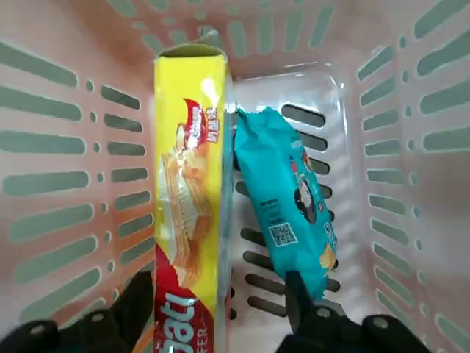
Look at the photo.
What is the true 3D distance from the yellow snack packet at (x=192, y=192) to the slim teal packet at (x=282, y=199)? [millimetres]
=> Approximately 66 millimetres.
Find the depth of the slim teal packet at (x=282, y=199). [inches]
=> Approximately 6.8 inches.
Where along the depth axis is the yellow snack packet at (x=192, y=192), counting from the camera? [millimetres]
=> Approximately 127 millimetres.
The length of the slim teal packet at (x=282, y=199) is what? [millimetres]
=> Approximately 125 millimetres.
